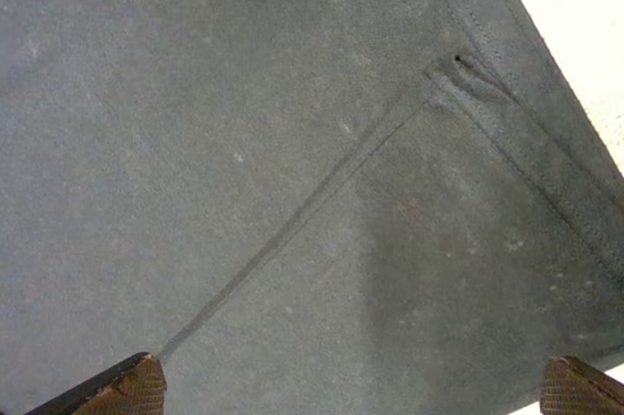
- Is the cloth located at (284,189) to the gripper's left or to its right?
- left
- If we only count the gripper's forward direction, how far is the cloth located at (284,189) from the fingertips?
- 0.13 meters
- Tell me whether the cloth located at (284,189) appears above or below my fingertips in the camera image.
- above
